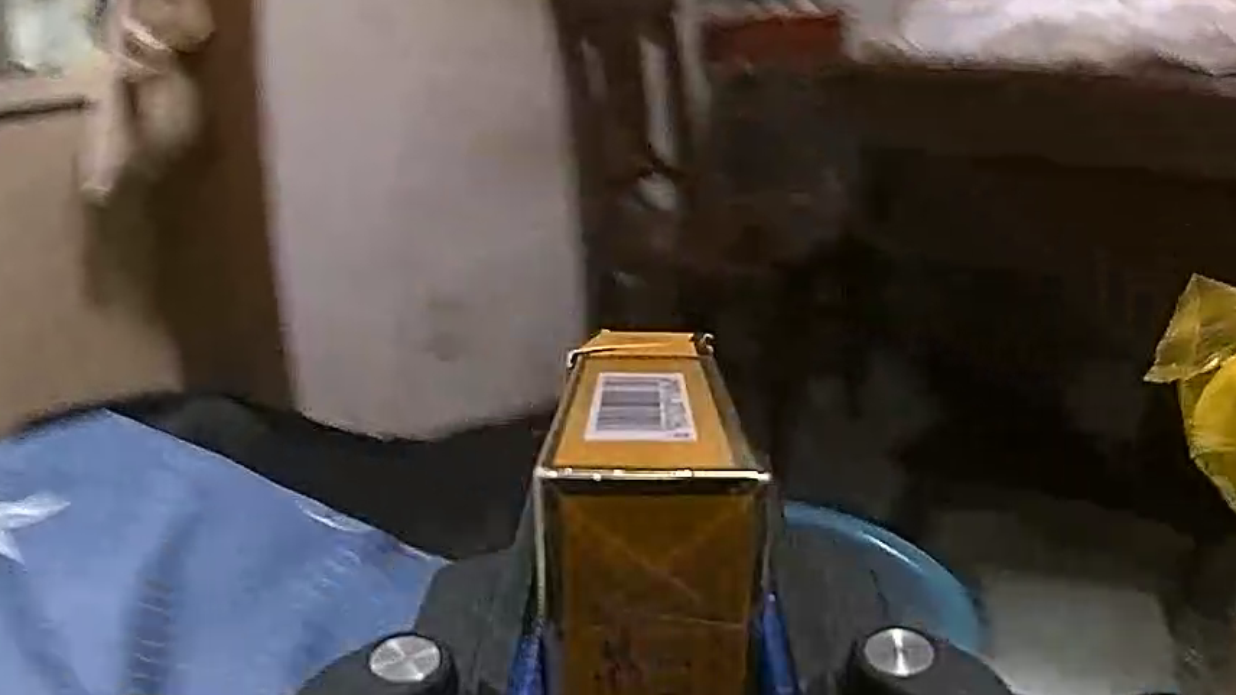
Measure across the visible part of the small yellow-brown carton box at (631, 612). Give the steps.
Real span ≈ 2.3 cm
Opposite edges: (534, 612), (761, 612)
Span in the image = 761 - 534 = 227 px
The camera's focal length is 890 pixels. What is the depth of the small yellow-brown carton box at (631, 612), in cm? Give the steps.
Depth = focal length · real span / span in the image = 890 · 2.3 / 227 = 9.0 cm
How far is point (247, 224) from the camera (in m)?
1.146
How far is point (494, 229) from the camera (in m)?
1.532
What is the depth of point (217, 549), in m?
0.483
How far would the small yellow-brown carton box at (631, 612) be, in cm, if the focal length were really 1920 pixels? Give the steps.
Depth = focal length · real span / span in the image = 1920 · 2.3 / 227 = 19.5 cm
